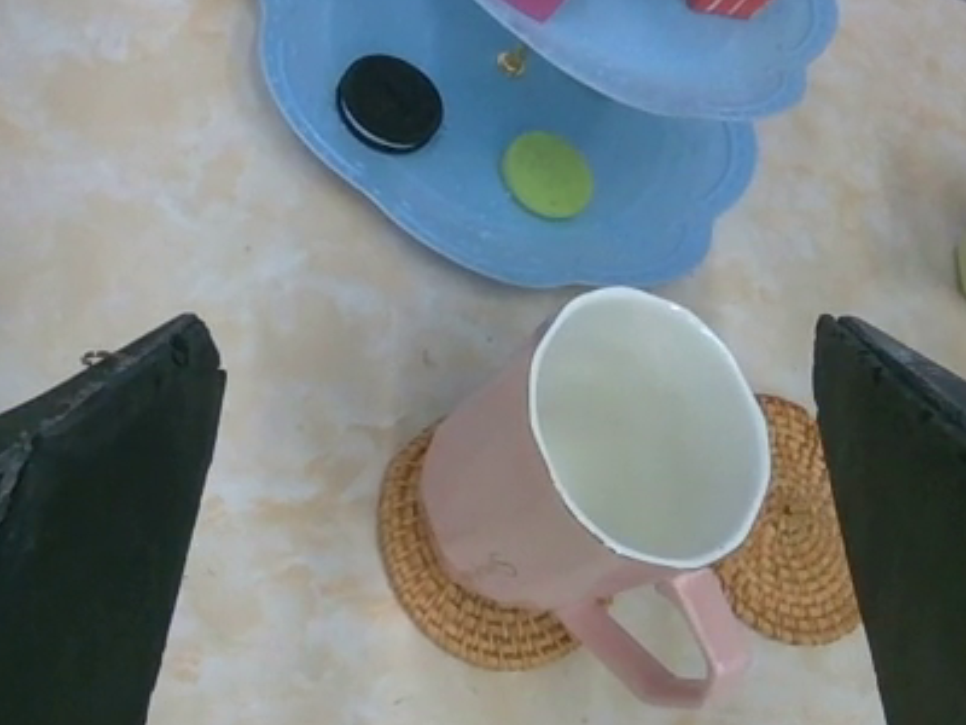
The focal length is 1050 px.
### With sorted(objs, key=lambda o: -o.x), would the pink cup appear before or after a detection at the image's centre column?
Before

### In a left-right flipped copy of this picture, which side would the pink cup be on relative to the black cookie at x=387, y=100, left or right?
Left

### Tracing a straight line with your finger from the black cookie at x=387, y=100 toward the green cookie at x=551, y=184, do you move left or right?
Right

